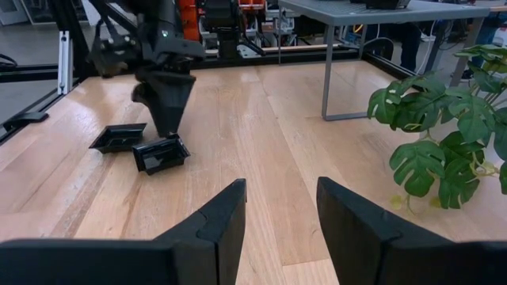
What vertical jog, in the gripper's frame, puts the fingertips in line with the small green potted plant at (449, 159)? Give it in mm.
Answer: 41mm down
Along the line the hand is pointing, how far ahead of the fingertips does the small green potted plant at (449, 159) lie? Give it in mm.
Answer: 120mm
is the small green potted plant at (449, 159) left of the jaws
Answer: no
